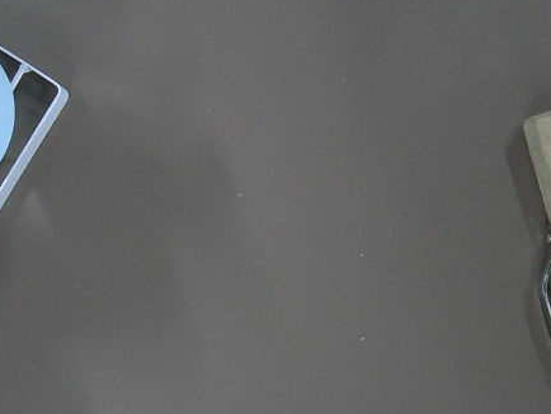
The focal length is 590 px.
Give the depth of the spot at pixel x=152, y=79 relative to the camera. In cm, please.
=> 34.6 cm
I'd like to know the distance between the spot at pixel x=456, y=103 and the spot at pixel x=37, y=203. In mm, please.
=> 251 mm
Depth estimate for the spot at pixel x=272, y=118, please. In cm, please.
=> 34.8 cm
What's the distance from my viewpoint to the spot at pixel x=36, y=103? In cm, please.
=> 34.1 cm
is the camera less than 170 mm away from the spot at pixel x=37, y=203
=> No
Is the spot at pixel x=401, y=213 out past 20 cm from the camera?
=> Yes
